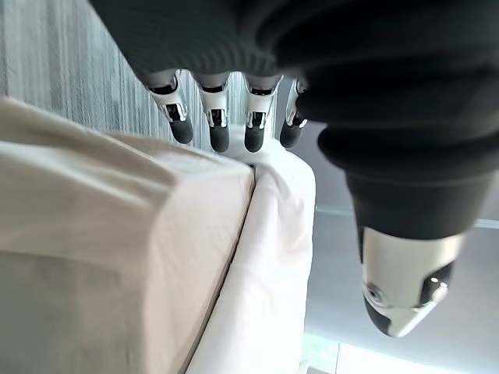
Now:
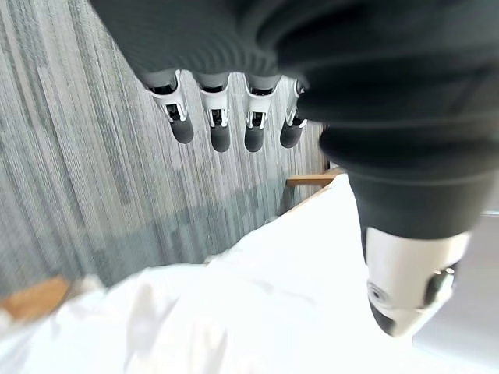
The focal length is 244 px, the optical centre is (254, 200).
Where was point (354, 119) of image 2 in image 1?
on the gripper
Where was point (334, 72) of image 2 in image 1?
on the gripper
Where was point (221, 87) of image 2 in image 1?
on the gripper
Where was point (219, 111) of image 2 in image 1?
on the gripper
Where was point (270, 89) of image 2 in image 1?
on the gripper
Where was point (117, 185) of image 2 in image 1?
[45, 78]
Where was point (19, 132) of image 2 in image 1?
out of view
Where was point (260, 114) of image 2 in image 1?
on the gripper
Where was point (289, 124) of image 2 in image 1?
on the gripper
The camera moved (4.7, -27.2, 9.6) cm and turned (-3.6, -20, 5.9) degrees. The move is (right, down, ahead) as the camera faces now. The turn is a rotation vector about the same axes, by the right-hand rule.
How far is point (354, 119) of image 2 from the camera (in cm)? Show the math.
Same point in image 1: it moves with the camera, so can't triangulate
Depth by eye ≈ 5.9 cm
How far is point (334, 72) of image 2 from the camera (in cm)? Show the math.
Same point in image 1: it moves with the camera, so can't triangulate
Depth by eye ≈ 5.7 cm
